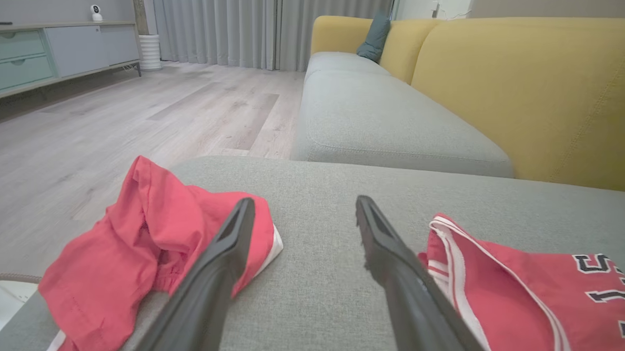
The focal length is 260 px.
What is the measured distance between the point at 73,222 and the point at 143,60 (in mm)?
2636

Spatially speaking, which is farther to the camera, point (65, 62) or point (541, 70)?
point (65, 62)

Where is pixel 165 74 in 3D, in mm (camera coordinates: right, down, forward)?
(-1597, -1097, 2730)

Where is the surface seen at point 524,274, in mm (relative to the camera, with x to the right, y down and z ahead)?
(183, 86, 219)

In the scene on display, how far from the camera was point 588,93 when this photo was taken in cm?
53.9

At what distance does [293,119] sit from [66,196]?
4.210 ft

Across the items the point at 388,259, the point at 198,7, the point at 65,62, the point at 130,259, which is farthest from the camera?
the point at 198,7

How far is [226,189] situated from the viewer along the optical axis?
1.186 ft

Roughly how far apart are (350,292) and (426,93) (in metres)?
1.33

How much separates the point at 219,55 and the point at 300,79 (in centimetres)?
130.8

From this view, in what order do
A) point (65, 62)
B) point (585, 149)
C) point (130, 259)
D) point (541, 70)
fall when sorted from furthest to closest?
1. point (65, 62)
2. point (541, 70)
3. point (585, 149)
4. point (130, 259)

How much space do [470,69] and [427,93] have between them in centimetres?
32.8

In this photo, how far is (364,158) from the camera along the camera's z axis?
0.63m

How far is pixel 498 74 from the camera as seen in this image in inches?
32.17

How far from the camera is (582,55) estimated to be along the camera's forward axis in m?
0.56

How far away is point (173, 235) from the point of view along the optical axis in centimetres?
20.7

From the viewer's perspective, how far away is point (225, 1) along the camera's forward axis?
125.22 inches

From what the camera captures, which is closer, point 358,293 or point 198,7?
point 358,293

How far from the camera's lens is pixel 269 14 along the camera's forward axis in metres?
3.22

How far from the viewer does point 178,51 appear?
3469mm

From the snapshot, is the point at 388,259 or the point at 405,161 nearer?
the point at 388,259

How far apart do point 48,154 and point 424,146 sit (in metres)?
1.55

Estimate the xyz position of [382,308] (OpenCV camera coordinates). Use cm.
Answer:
(6.0, 11.5, 22.0)
